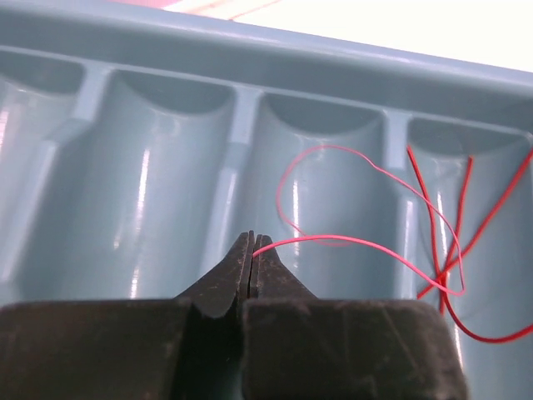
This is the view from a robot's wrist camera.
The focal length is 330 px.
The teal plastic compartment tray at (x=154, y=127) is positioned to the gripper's left.
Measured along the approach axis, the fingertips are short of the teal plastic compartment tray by 15 centimetres.
